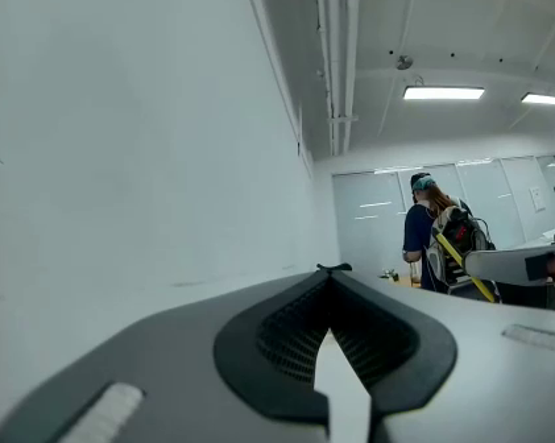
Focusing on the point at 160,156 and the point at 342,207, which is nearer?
the point at 160,156

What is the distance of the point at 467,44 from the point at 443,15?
0.680 metres

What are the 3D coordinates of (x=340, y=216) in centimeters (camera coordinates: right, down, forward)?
(89.7, -4.9, 276.5)

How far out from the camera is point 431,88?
1454mm

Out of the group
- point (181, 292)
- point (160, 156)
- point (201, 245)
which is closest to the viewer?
point (160, 156)

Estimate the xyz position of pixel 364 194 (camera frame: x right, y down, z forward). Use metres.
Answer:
(1.270, -0.373, 2.716)

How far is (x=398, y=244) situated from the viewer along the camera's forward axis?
248.7 centimetres

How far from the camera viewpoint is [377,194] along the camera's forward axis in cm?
266.1

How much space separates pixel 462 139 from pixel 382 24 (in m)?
2.407

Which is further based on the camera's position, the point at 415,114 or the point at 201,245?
the point at 415,114

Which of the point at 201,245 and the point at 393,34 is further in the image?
the point at 393,34

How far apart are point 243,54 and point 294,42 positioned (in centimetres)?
189.3

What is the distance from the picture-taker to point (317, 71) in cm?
205.7

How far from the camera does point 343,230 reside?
273.1 cm

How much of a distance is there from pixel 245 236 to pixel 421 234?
107.8 centimetres

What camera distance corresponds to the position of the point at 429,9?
104.9 centimetres

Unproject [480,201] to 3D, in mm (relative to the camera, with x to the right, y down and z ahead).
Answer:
(3145, -162, 2125)

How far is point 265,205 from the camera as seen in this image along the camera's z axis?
0.869m

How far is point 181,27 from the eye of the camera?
12.13 inches

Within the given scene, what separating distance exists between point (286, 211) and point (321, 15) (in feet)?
4.602

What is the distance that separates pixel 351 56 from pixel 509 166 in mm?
3605

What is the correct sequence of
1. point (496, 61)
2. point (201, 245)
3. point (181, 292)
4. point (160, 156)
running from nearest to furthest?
point (160, 156) → point (181, 292) → point (201, 245) → point (496, 61)

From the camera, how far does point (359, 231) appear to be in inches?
105.08
